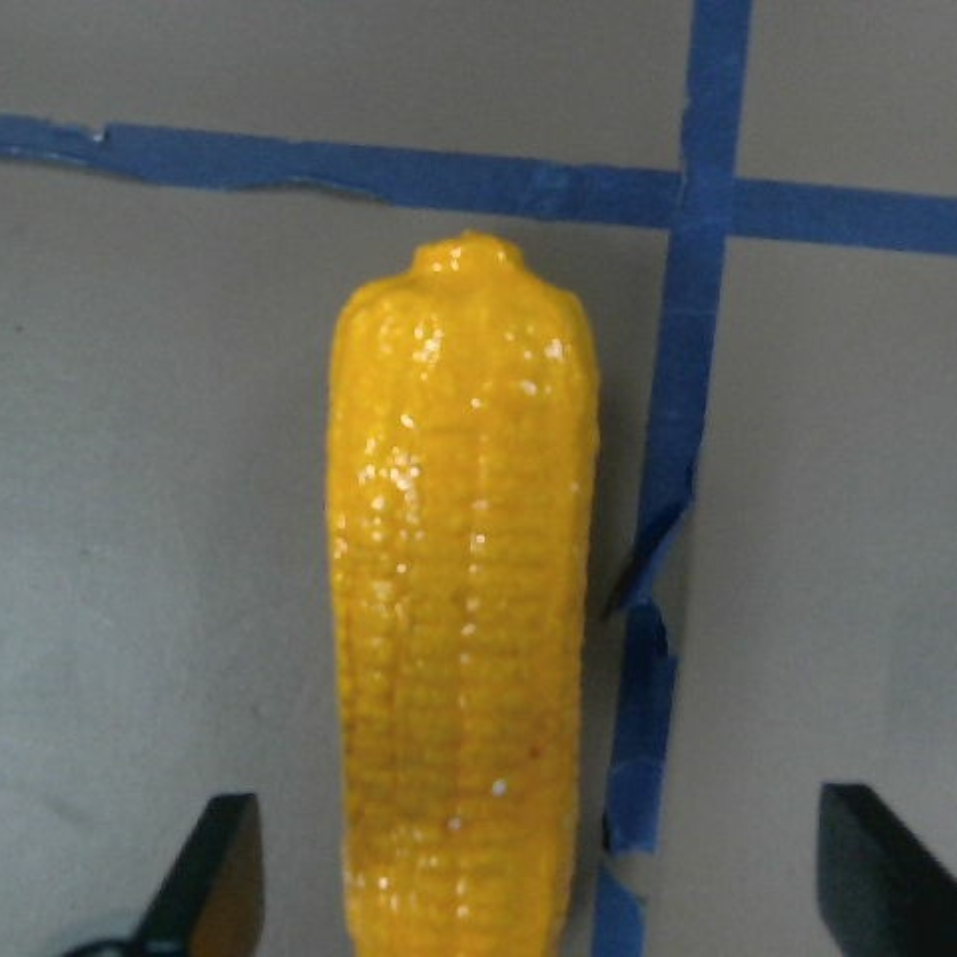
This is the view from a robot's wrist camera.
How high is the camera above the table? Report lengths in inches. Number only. 6.5
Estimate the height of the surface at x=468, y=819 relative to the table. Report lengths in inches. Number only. 1.5
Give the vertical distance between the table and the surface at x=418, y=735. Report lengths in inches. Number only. 1.5
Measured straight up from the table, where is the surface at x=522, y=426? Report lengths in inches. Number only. 1.5
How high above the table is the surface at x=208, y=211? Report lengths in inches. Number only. 0.0
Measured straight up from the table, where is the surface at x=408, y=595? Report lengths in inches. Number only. 1.5
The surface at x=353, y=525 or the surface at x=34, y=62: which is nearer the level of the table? surface at x=34, y=62
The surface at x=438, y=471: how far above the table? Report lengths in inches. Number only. 1.6
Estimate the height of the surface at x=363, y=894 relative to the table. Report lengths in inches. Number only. 1.4
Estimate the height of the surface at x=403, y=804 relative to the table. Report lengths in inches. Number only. 1.5
